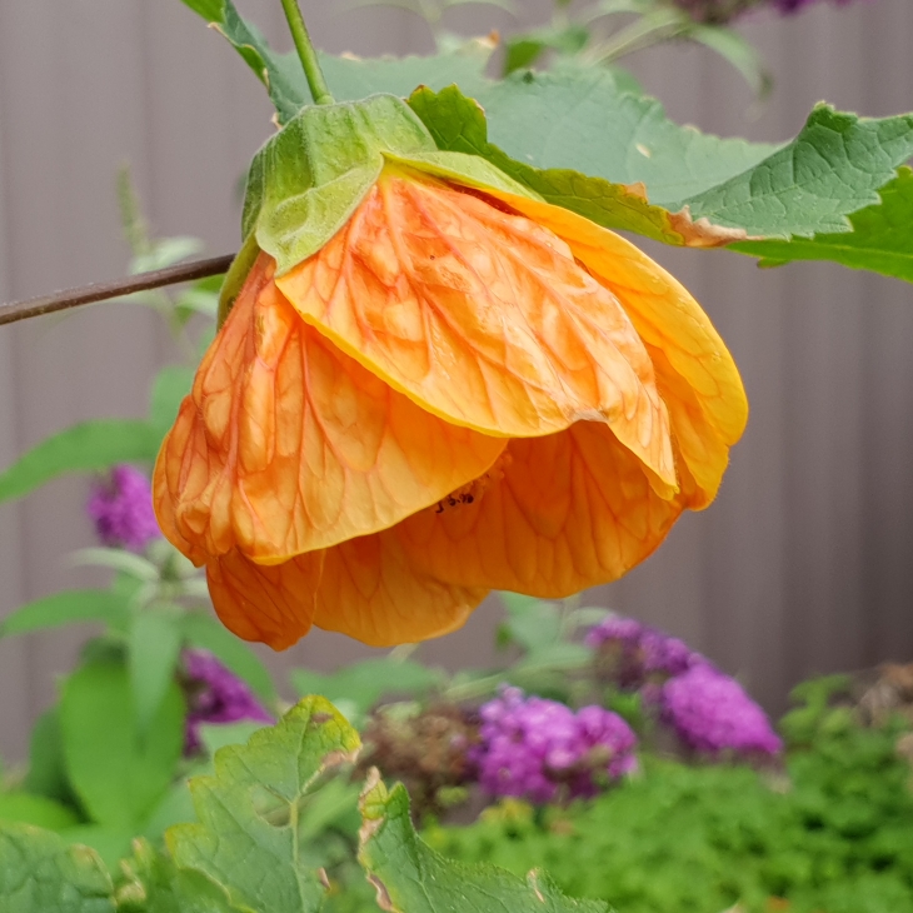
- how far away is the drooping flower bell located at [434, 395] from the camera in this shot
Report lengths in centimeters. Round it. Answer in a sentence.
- The drooping flower bell located at [434, 395] has a depth from the camera of 13 centimeters.
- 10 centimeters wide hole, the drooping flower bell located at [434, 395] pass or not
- Yes
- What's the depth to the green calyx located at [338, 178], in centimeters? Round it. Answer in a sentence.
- The green calyx located at [338, 178] has a depth from the camera of 14 centimeters.
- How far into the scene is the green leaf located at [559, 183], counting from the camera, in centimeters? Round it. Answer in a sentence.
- Looking through the camera, the green leaf located at [559, 183] is about 14 centimeters away.
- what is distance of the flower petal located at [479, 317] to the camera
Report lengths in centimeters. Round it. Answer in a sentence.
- Looking through the camera, the flower petal located at [479, 317] is about 13 centimeters away.
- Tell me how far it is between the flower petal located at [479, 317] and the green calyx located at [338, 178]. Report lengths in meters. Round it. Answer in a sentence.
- The segment joining the flower petal located at [479, 317] and the green calyx located at [338, 178] has a length of 0.02 meters.
